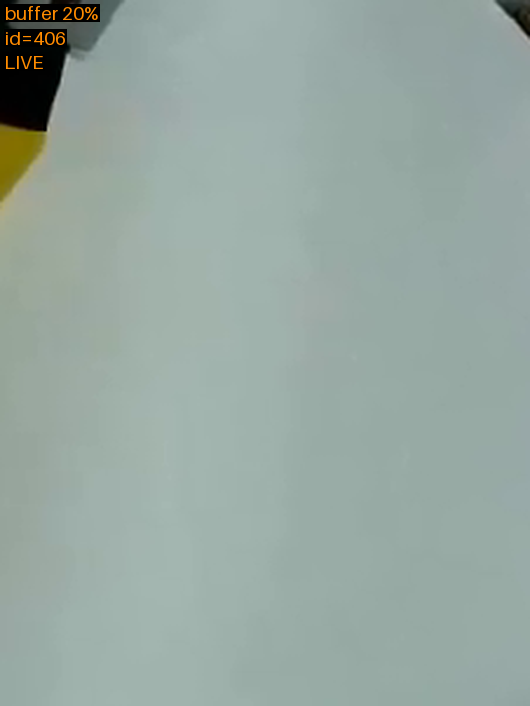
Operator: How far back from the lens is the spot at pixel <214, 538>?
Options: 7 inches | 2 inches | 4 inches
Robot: 7 inches
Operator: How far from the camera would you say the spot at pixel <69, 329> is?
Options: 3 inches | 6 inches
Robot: 6 inches
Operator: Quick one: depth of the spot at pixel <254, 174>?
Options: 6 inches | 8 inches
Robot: 8 inches
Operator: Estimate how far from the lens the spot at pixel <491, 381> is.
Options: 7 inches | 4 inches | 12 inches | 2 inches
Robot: 12 inches
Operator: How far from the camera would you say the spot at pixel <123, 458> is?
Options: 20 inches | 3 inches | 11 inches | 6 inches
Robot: 6 inches
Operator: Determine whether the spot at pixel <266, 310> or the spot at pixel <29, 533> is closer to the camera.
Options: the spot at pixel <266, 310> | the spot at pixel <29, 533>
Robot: the spot at pixel <29, 533>
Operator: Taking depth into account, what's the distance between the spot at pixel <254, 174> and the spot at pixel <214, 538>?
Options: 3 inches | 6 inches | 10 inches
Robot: 6 inches
